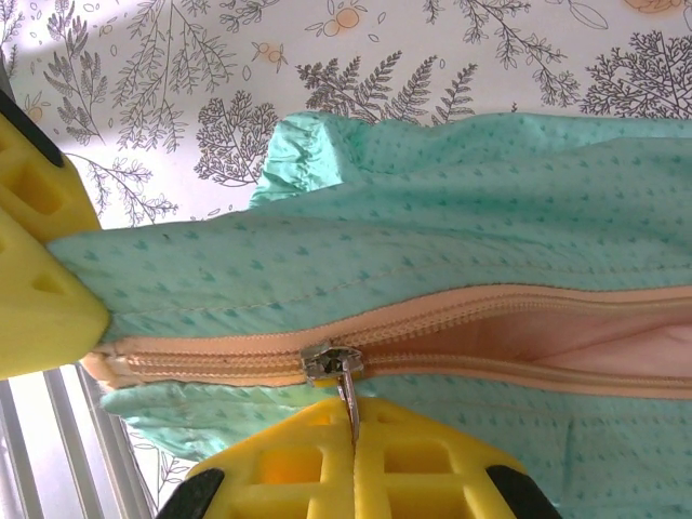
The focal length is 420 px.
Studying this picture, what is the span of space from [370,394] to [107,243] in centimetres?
6.4

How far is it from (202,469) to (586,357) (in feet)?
0.414

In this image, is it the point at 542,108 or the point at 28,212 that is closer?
the point at 28,212

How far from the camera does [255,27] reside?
231 mm

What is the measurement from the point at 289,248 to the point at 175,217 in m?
0.150

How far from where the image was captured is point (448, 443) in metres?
0.070

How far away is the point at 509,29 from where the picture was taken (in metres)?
0.202

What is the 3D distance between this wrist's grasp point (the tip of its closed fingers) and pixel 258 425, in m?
0.023

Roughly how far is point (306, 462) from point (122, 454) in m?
0.171

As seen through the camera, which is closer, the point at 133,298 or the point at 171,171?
the point at 133,298

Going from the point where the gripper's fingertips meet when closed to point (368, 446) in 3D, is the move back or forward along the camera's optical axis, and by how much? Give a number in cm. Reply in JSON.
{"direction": "back", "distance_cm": 2.3}

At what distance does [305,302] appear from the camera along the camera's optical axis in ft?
0.291

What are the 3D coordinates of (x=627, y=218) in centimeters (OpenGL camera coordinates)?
(9.7, 1.4, -14.6)

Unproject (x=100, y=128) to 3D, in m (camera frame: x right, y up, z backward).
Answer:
(-0.142, 0.075, -0.238)

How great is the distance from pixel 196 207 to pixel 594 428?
0.642ft

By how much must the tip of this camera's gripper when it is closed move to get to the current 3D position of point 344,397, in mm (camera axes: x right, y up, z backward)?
(-2, 7, 7)

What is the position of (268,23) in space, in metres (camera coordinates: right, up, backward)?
(-0.044, 0.129, -0.230)

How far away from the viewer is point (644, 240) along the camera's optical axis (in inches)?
5.66

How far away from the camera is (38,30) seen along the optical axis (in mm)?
262

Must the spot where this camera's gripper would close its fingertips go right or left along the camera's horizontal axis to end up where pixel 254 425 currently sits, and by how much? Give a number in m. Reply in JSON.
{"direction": "left", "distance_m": 0.023}

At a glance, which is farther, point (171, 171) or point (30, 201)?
point (171, 171)

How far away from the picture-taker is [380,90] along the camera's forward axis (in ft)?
0.686

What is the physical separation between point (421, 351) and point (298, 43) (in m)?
0.188

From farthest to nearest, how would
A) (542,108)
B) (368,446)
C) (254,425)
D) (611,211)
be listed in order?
(542,108)
(611,211)
(254,425)
(368,446)

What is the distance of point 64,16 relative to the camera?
260 mm

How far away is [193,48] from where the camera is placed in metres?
0.236

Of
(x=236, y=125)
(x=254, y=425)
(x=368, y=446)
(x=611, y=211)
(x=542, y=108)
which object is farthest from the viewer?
(x=236, y=125)
